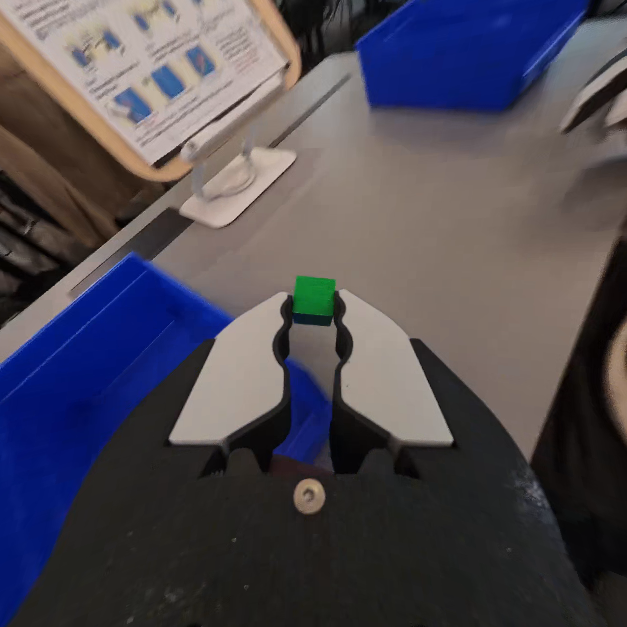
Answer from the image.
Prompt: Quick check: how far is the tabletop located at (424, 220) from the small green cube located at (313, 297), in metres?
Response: 0.29m

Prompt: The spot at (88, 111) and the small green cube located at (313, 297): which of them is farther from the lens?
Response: the spot at (88, 111)

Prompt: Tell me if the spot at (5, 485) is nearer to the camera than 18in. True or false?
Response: true

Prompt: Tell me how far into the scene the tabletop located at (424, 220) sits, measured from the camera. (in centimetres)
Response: 35cm

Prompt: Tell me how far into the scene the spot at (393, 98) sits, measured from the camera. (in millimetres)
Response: 513mm

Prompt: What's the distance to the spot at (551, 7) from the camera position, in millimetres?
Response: 430mm

